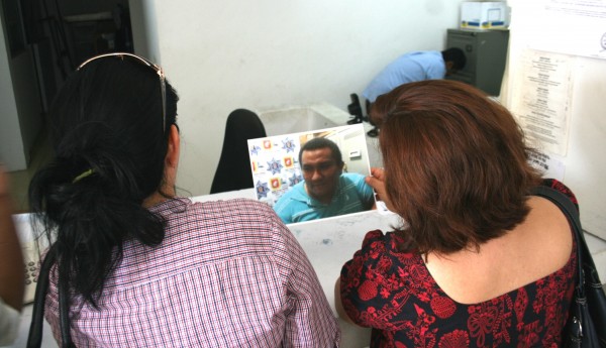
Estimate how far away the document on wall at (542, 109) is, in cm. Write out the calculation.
Opposite edges: (548, 51), (538, 150)
True size ≈ 29.0 cm
Size in the image = √((548 − 538)² + (150 − 51)²) = 100 px
Focal length ≈ 520 px
Depth = focal length × true size / size in the image = 520 × 29.0 / 100 = 150.8 cm
